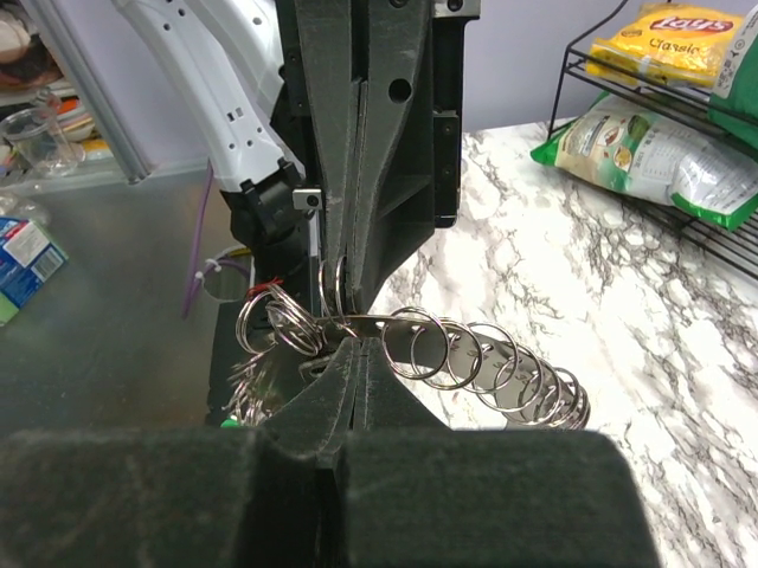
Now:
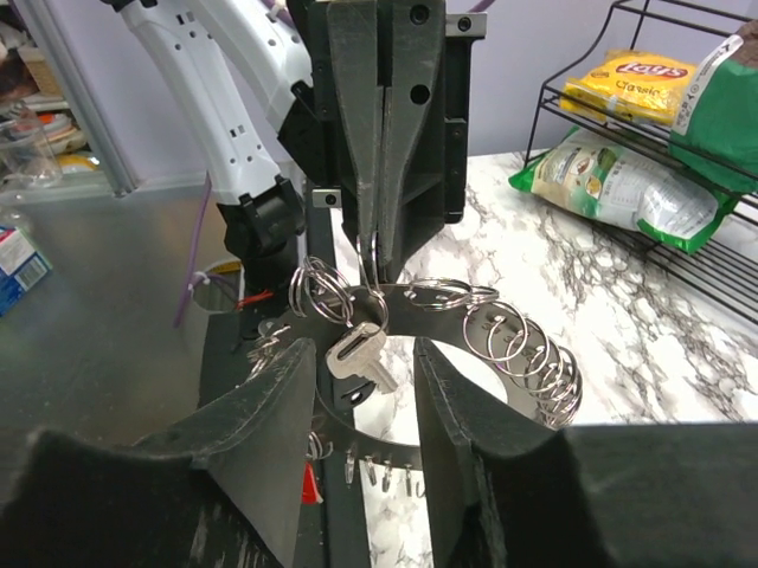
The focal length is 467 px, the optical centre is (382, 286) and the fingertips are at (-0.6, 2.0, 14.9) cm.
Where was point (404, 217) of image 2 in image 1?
[385, 228]
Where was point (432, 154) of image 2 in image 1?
[420, 153]
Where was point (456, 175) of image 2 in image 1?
[448, 175]
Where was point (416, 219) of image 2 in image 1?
[404, 225]
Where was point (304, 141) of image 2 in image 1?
[295, 128]
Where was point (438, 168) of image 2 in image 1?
[427, 169]
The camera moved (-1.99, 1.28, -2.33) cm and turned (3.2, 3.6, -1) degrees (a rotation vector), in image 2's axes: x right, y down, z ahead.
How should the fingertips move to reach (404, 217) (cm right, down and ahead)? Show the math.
Match in image 1: (385, 228)
Lens distortion: small
Without the rotation = (385, 228) rotated by (-3.2, -3.6, 1) degrees = (356, 254)
Shift in x = 356 - 404 = -48 px
Pixels from centre = 356 - 382 = -26 px
Depth = (focal length * move right - pixels from centre * move ahead) / shift = (467 * (-1.99) - (-26) * (-2.33)) / (-48) = (-929.33 - 60.58) / (-48) = -989.91 / (-48) = 20.6 cm
Right of the camera = (x - centre x) * depth / focal length = (404 - 382) * 20.6 / 467 = 1.0 cm
Down from the camera = (y - centre y) * depth / focal length = (217 - 286) * 20.6 / 467 = -3.0 cm
From the fingertips = (right, down, depth) - fingertips = (1.0, -3.0, 20.6) - (-0.6, 2.0, 14.9) = (1.6, -5.0, 5.7) cm
If I closed now, would that point be between the fingertips? no
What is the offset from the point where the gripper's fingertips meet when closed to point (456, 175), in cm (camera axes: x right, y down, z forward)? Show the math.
Match in image 1: (448, 175)
Lens distortion: small
Without the rotation = (448, 175) rotated by (-3.2, -3.6, 1) degrees = (419, 204)
Shift in x = 419 - 456 = -37 px
Pixels from centre = 419 - 382 = 37 px
Depth = (focal length * move right - pixels from centre * move ahead) / shift = (467 * (-1.99) - 37 * (-2.33)) / (-37) = (-929.33 - (-86.21)) / (-37) = -843.12 / (-37) = 22.8 cm
Right of the camera = (x - centre x) * depth / focal length = (456 - 382) * 22.8 / 467 = 3.6 cm
Down from the camera = (y - centre y) * depth / focal length = (175 - 286) * 22.8 / 467 = -5.4 cm
From the fingertips = (right, down, depth) - fingertips = (3.6, -5.4, 22.8) - (-0.6, 2.0, 14.9) = (4.2, -7.4, 7.9) cm
If I closed now, would that point be between the fingertips? no
